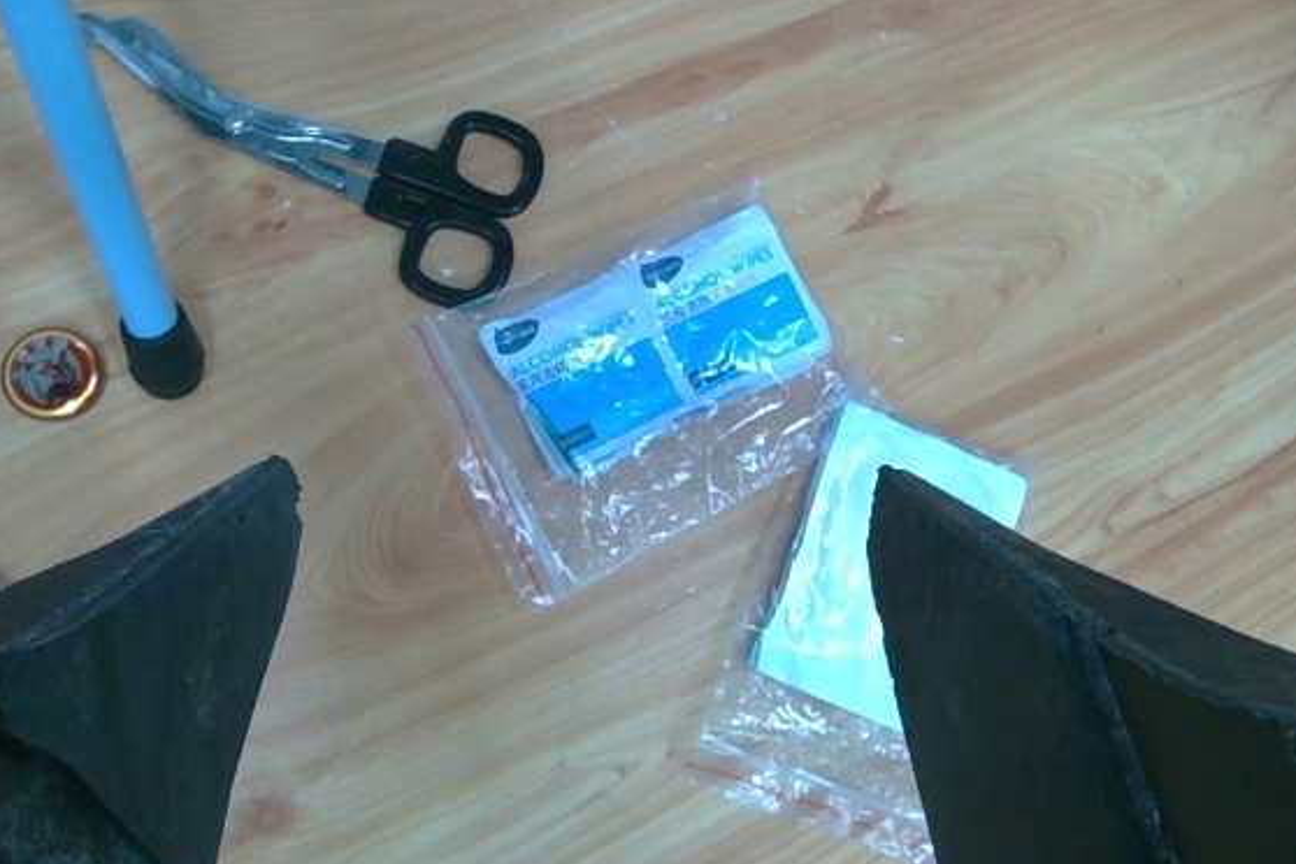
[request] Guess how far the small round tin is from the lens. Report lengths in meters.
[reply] 0.27
